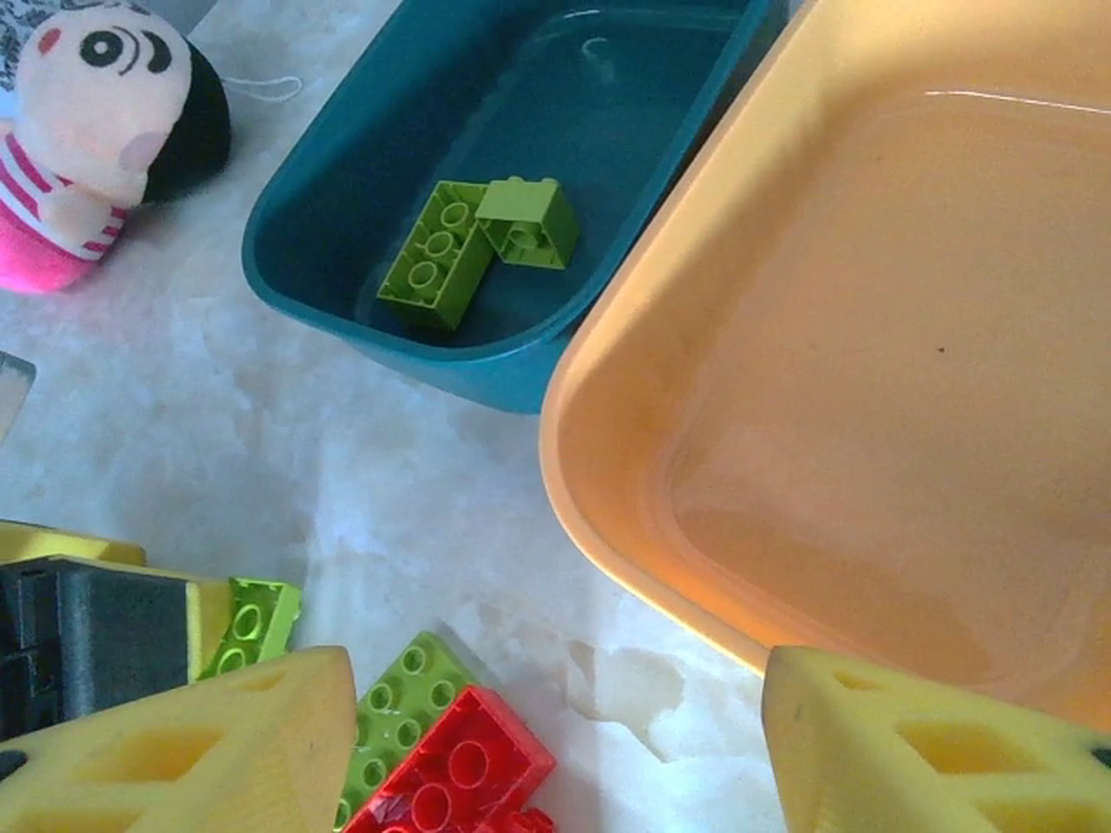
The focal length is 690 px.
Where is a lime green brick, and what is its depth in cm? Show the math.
Position in the image: (268, 606)
Endpoints: (229, 626), (287, 645)
Apparent span = √((287 − 229)² + (645 − 626)²) = 61 px
Real span ≈ 2.2 cm
Depth = focal length × real span / apparent span = 690 × 2.2 / 61 = 24.9 cm
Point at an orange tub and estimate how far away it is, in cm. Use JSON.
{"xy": [827, 429], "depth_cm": 22.4}
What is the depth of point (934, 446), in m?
0.21
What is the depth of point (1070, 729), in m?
0.07
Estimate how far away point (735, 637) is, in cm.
14.9
